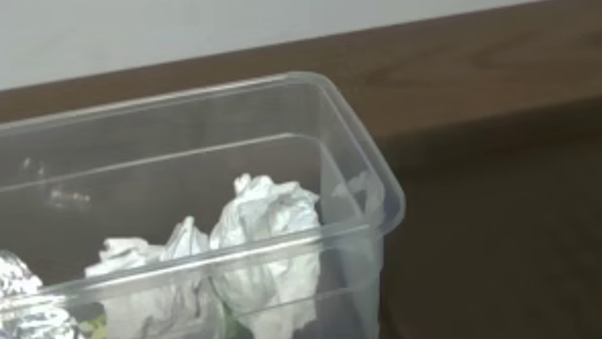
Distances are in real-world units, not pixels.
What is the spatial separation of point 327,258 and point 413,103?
29.0cm

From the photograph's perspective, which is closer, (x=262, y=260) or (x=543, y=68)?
(x=262, y=260)

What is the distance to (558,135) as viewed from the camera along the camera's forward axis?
449mm

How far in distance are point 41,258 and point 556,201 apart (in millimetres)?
288

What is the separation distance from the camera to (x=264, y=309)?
0.831 ft

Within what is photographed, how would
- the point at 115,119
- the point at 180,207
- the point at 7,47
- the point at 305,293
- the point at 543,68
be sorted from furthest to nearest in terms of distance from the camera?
the point at 7,47
the point at 543,68
the point at 180,207
the point at 115,119
the point at 305,293

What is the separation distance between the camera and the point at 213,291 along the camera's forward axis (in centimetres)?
24.2

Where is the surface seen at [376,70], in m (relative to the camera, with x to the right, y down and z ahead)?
(0.063, -0.084, 0.557)

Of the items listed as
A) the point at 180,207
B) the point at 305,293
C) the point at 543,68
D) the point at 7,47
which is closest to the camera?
the point at 305,293

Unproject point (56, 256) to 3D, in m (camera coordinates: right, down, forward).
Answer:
(-0.129, 0.045, 0.346)

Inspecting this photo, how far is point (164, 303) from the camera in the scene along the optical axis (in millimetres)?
239

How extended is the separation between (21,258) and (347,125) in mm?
185

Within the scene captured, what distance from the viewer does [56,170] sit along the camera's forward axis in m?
0.329

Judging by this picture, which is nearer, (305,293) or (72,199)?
(305,293)

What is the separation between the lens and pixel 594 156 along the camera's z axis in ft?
1.394

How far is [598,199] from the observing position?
389 millimetres

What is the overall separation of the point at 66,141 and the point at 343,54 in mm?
320

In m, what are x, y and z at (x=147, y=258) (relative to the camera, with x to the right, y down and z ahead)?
(-0.073, 0.042, 0.314)

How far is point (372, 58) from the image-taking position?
1.908 feet

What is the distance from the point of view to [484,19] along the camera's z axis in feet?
2.060

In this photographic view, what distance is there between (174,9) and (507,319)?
40.3 centimetres

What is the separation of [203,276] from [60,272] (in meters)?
0.153

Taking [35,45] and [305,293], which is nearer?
[305,293]
